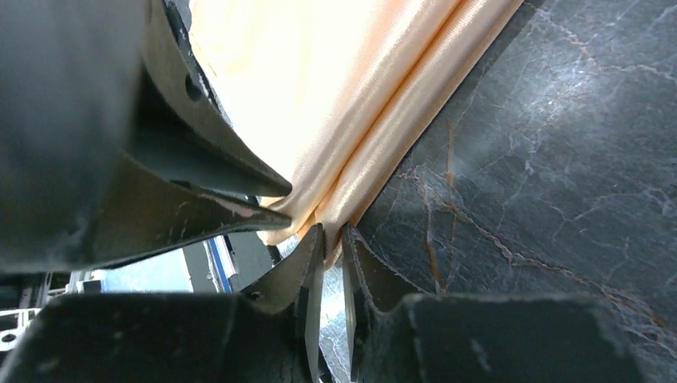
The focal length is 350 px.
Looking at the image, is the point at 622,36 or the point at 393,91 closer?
the point at 622,36

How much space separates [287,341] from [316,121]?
129mm

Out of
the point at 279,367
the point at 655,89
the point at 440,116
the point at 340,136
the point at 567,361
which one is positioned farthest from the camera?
the point at 340,136

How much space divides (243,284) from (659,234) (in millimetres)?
209

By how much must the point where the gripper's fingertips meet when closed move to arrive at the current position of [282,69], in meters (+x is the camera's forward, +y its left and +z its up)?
(0.043, 0.029, 0.086)

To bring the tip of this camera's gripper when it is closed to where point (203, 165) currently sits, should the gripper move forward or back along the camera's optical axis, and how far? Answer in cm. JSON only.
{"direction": "back", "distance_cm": 3.0}

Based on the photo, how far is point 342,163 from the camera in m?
0.145

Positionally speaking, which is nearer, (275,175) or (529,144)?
(529,144)

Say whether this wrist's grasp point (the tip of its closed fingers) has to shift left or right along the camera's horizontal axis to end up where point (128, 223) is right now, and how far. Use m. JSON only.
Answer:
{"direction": "left", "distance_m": 0.040}

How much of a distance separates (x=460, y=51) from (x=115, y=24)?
0.310 ft

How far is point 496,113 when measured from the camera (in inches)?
4.24

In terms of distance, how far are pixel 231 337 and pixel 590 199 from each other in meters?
0.095

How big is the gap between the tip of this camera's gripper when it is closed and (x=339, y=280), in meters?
0.026

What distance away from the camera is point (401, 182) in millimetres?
134

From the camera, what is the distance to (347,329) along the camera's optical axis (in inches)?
5.59

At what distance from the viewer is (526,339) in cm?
3.1

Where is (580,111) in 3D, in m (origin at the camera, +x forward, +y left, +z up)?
(0.091, -0.065, 0.022)

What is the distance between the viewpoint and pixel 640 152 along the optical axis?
83 millimetres

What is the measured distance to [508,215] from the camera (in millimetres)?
105

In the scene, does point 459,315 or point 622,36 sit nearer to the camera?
point 459,315

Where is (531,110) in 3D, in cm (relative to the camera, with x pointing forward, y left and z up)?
(10.0, -5.7, 2.4)

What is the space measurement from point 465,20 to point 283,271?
0.307 feet

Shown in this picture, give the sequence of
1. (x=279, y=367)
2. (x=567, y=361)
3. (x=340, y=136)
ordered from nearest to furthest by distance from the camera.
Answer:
(x=567, y=361) < (x=279, y=367) < (x=340, y=136)

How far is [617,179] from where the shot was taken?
0.086 meters

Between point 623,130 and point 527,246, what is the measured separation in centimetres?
3.8

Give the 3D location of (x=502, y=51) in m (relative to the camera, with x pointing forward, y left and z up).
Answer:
(0.106, -0.051, 0.044)

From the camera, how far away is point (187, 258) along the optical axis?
0.292 m
